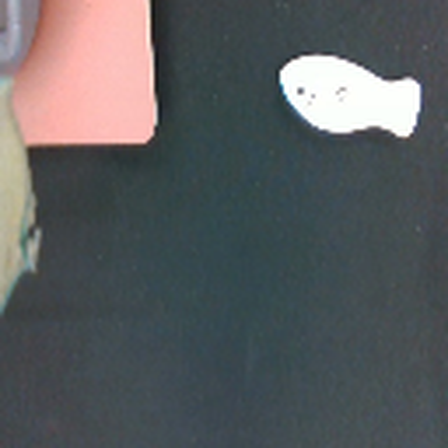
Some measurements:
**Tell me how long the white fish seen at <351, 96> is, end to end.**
approximately 9.1 cm

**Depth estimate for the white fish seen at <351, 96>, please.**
approximately 28.6 cm

